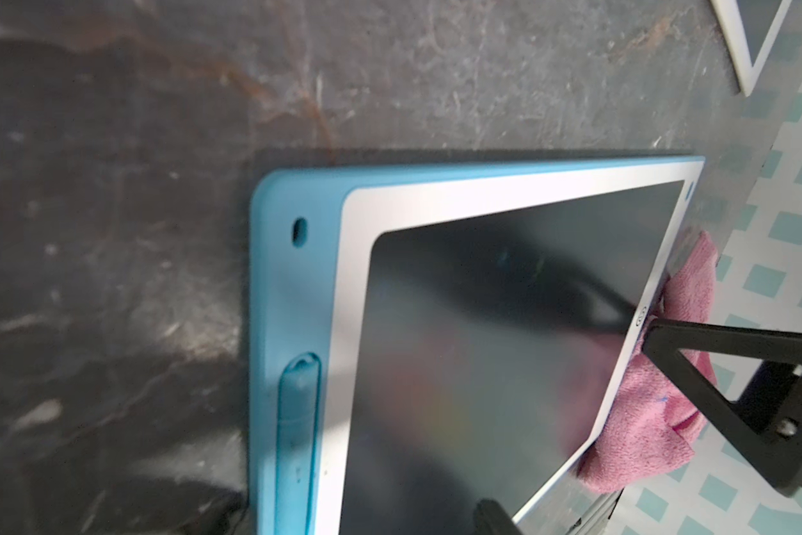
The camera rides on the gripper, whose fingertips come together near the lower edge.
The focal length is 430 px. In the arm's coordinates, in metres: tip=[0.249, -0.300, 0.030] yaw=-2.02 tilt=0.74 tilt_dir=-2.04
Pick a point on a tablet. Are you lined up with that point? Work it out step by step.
Tablet: pixel (451, 293)
Where the gripper would land, going straight down: (319, 493)
Error right in the picture ≈ 0.044 m
Error up in the picture ≈ 0.036 m
Picture right, in the arm's axes = (cos(yaw), sin(yaw)) = (cos(-2.02), sin(-2.02)) = (-0.434, -0.901)
Picture up, in the arm's axes = (-sin(yaw), cos(yaw)) = (0.901, -0.434)
Move = error right * picture right + error up * picture up = 0.044 * (-0.434, -0.901) + 0.036 * (0.901, -0.434) = (0.013, -0.055) m
Target = tip + move = (0.249, -0.300) + (0.013, -0.055) = (0.262, -0.355) m
Length of the move = sqrt(0.013^2 + (-0.055)^2) = 0.057 m
Lined up (within 0.02 m)? 0.057 >= 0.02, so no
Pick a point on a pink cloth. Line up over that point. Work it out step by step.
Pink cloth: pixel (643, 446)
Where the gripper would land, going straight down: (319, 493)
Error right in the picture ≈ 0.257 m
Error up in the picture ≈ -0.145 m, ignoring height (the point only appears above the landing spot because of the viewpoint)
Picture right, in the arm's axes = (cos(yaw), sin(yaw)) = (cos(-2.02), sin(-2.02)) = (-0.434, -0.901)
Picture up, in the arm's axes = (-sin(yaw), cos(yaw)) = (0.901, -0.434)
Move = error right * picture right + error up * picture up = 0.257 * (-0.434, -0.901) + (-0.145) * (0.901, -0.434) = (-0.242, -0.169) m
Target = tip + move = (0.249, -0.300) + (-0.242, -0.169) = (0.007, -0.469) m
Length of the move = sqrt((-0.242)^2 + (-0.169)^2) = 0.295 m
Lined up before moving (within 0.02 m)? 0.295 >= 0.02, so no
